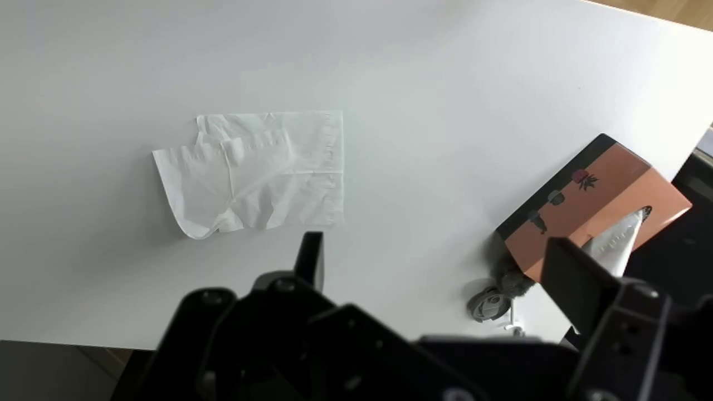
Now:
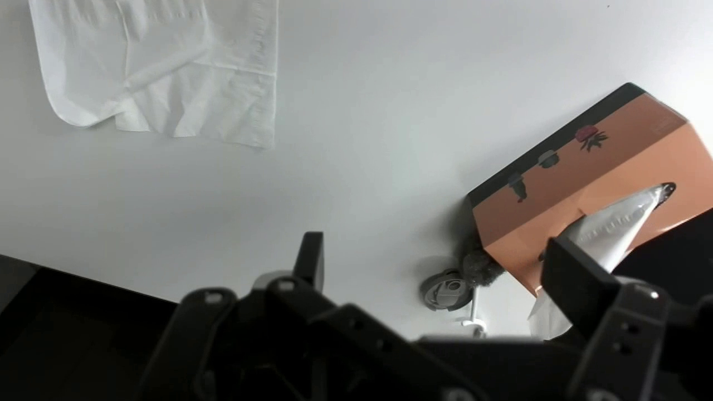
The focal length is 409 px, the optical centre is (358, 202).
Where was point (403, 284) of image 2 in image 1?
[454, 304]
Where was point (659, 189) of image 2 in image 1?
[641, 211]
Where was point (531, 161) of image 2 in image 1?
[542, 200]
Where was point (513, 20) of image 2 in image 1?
[514, 107]
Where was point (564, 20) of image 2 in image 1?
[550, 101]
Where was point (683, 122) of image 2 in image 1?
[648, 167]
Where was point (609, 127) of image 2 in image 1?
[596, 171]
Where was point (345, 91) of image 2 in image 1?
[395, 173]
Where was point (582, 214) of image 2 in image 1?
[591, 236]
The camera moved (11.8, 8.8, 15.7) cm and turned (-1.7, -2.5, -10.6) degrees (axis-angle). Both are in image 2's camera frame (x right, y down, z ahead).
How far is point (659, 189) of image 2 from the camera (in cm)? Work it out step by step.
Same point in image 1: (641, 211)
Lens distortion: small
Corrected for the turn = (641, 211) rotated by (1.7, 2.5, 10.6) degrees = (662, 254)
Shift in y = 254 - 189 = 65 px
Pixels from centre = 254 - 202 = 52 px
Depth = (focal length * move down - pixels from centre * move ahead) / shift = (409 * 8.8 - 52 * 15.7) / 65 = (3599.2 - 816.4) / 65 = 2782.8 / 65 = 42.8 cm
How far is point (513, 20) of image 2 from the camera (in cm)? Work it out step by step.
Same point in image 1: (514, 107)
Lens distortion: small
Corrected for the turn = (514, 107) rotated by (1.7, 2.5, 10.6) degrees = (552, 125)
Shift in y = 125 - 20 = 105 px
Pixels from centre = 125 - 202 = -77 px
Depth = (focal length * move down - pixels from centre * move ahead) / shift = (409 * 8.8 - (-77) * 15.7) / 105 = (3599.2 - (-1208.9)) / 105 = 4808.1 / 105 = 45.8 cm
